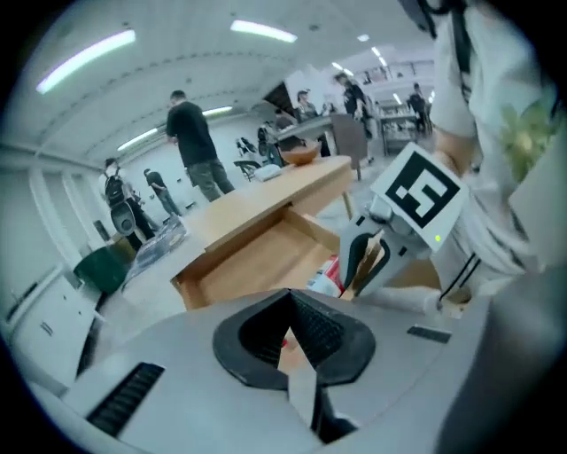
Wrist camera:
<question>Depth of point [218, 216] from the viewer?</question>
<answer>39.0 cm.</answer>
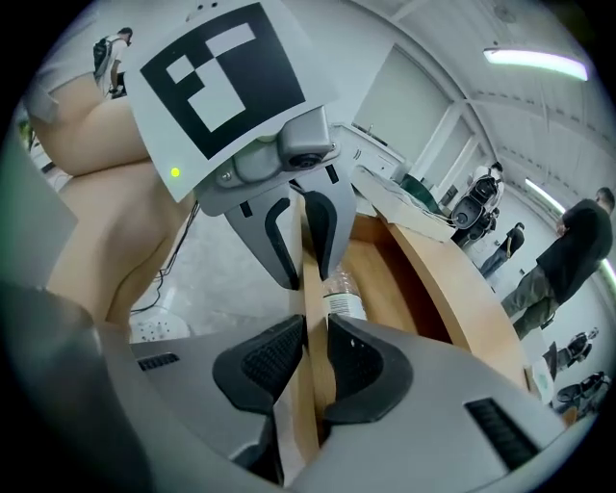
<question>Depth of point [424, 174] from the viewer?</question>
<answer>250.3 cm.</answer>
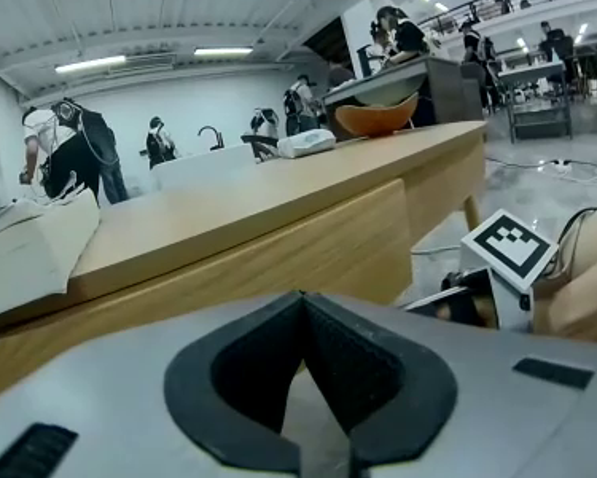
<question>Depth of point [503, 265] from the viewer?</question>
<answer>16.6 cm.</answer>
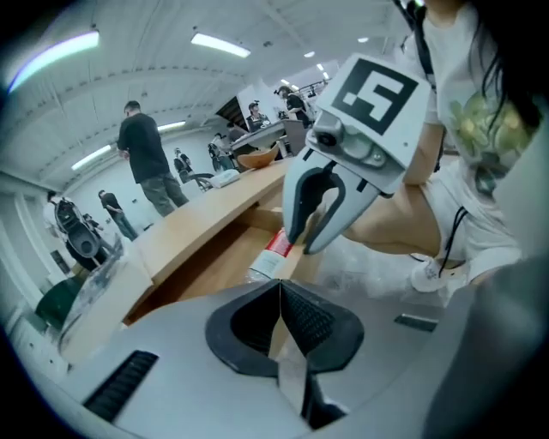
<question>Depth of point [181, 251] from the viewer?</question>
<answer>16.0 cm.</answer>
